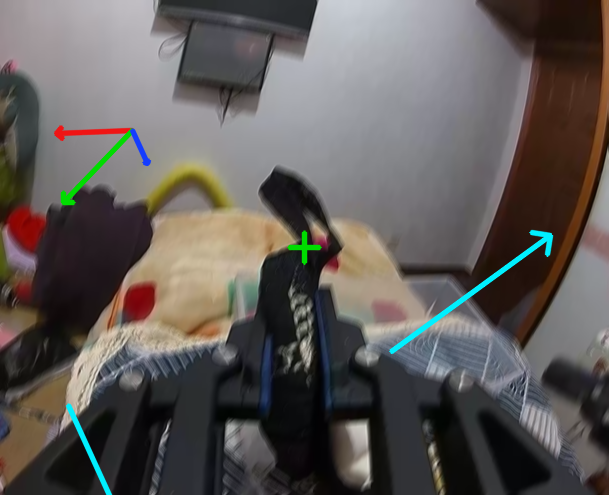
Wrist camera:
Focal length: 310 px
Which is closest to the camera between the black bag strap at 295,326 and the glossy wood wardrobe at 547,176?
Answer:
black bag strap
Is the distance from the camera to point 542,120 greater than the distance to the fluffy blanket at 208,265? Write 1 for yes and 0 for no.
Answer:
1
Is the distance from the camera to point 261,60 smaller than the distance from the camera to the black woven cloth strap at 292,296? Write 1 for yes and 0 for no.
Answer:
0
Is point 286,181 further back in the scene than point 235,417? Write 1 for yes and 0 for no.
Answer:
1
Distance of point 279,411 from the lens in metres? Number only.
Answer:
0.085
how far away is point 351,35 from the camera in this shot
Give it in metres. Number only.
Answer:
1.281
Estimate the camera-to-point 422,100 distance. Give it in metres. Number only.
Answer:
1.552
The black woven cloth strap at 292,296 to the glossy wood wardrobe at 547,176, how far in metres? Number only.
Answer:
2.270
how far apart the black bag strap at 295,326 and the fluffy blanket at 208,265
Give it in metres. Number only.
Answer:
0.548
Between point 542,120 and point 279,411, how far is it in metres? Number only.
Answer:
2.445
